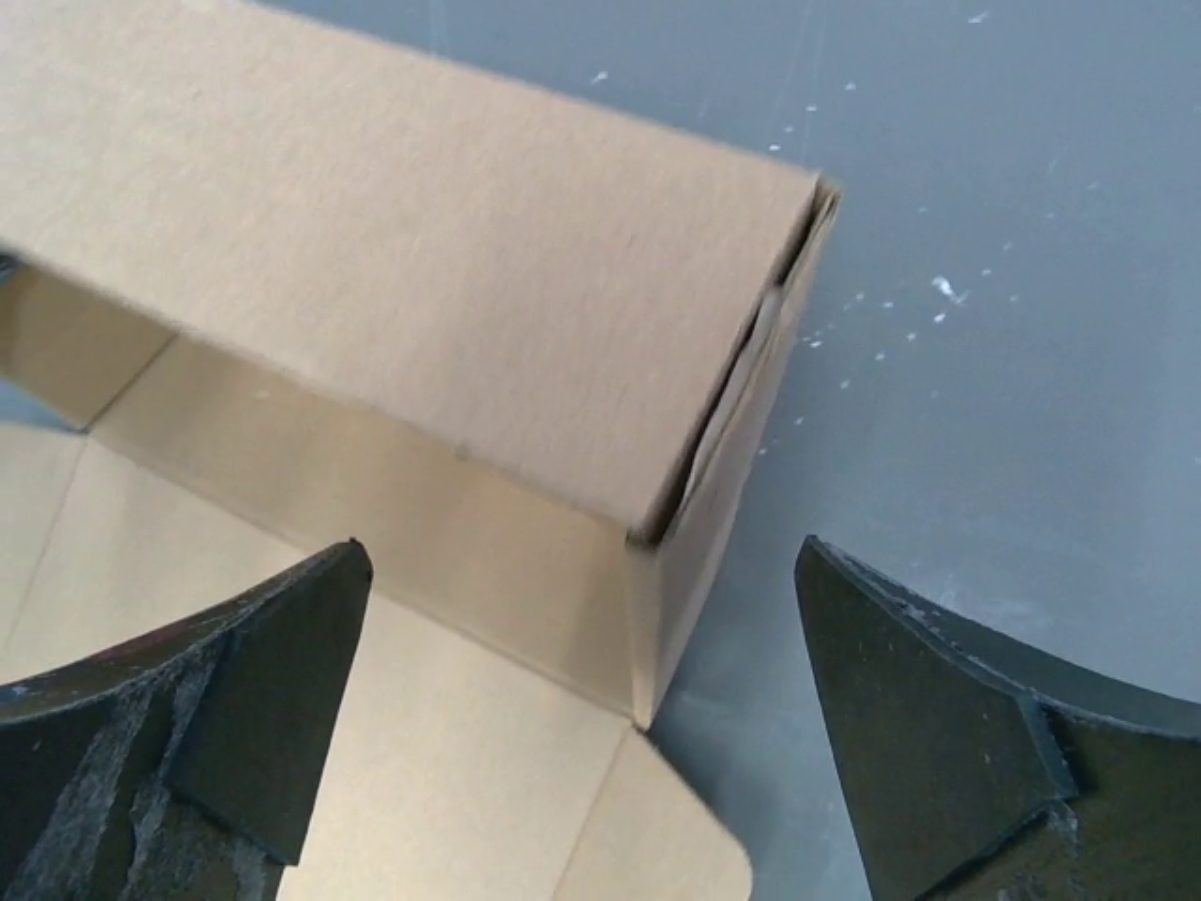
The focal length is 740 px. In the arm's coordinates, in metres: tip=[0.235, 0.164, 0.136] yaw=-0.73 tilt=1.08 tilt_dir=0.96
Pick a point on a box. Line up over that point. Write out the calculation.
Box: at (456, 318)
Going straight down, the gripper lands at: (659, 576)
Offset right in the image ≈ -0.005 m
Offset up in the image ≈ 0.029 m
Image right, in the arm's axes = (cos(yaw), sin(yaw)) = (cos(-0.73), sin(-0.73)) = (0.745, -0.667)
Image up, in the arm's axes = (-sin(yaw), cos(yaw)) = (0.667, 0.745)
Move = offset right × image right + offset up × image up = -0.005 × (0.745, -0.667) + 0.029 × (0.667, 0.745) = (0.016, 0.025) m
Goal = tip + move = (0.235, 0.164) + (0.016, 0.025) = (0.251, 0.189) m
Length of the move = √(0.016² + 0.025²) = 0.030 m
Lined up before the move (within 0.02 m)? 0.030 ≥ 0.02, so no
